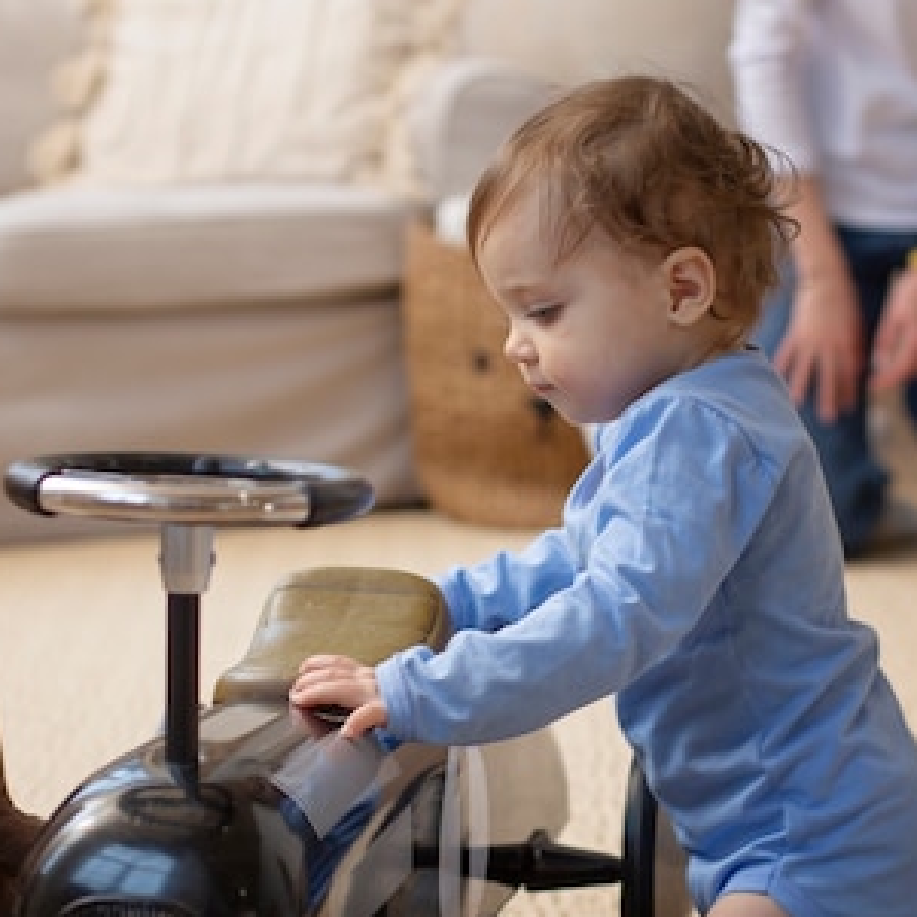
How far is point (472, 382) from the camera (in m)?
3.13
